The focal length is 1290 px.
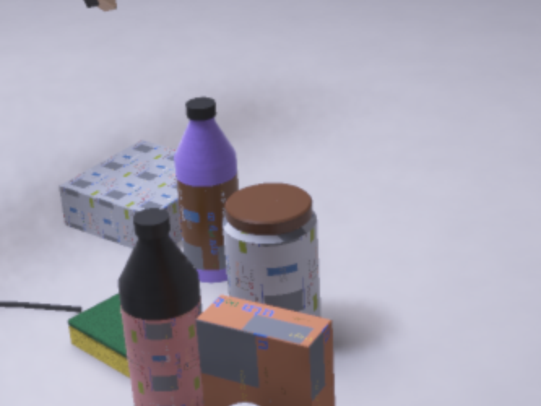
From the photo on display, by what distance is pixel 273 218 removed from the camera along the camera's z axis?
115.1cm

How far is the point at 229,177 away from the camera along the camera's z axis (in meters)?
1.291

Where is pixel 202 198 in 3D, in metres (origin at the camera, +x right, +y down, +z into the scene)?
(-0.068, -0.004, 1.289)

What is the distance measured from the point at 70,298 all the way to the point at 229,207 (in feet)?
0.802

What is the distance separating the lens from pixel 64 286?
1345mm

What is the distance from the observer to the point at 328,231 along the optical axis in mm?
1419

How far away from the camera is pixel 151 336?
1.065 metres

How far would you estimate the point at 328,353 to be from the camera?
0.955m

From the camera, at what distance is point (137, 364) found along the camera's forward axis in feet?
3.569

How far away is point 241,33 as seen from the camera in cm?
199.3

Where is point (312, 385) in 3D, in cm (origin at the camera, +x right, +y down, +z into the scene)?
(3.1, 13.4, 93.8)
